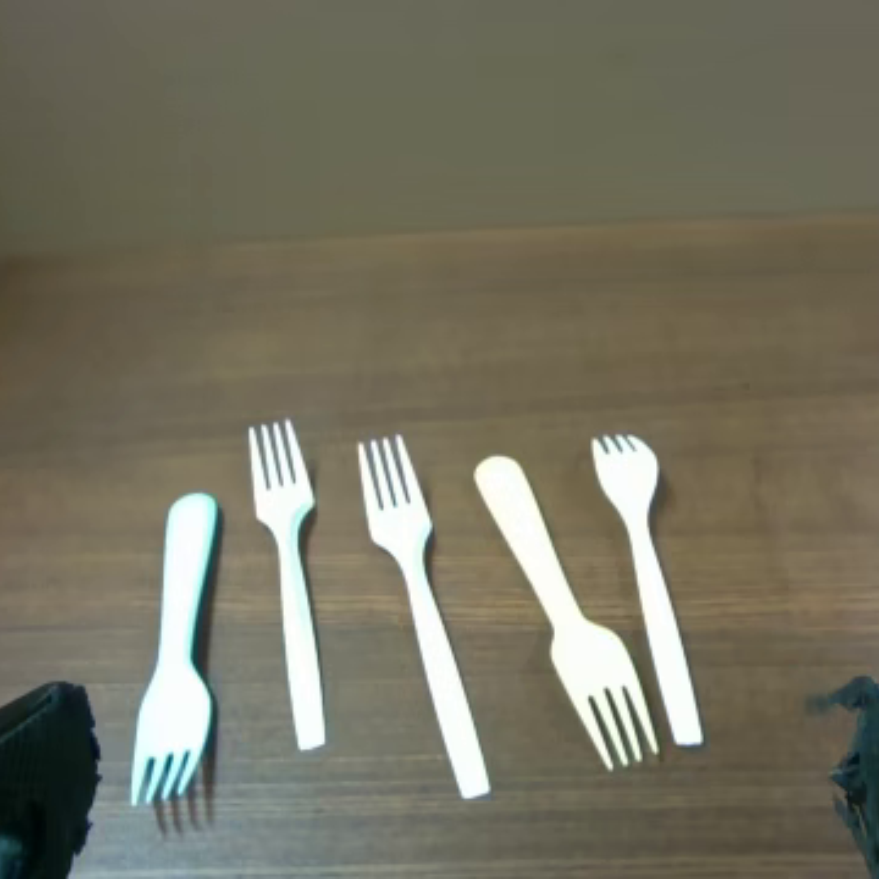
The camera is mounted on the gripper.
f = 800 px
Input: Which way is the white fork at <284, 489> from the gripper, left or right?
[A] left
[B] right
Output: [A] left
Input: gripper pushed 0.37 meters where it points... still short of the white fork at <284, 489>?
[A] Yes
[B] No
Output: [B] No
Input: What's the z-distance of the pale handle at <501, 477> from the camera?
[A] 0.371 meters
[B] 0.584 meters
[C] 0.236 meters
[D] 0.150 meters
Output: [A] 0.371 meters
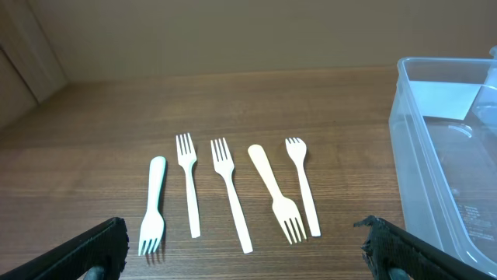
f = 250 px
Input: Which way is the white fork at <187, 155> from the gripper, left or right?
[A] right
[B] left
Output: [B] left
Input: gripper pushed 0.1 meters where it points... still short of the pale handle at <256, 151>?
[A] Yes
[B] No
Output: [A] Yes
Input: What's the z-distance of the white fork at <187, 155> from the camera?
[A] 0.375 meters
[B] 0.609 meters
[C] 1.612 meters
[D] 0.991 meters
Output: [A] 0.375 meters
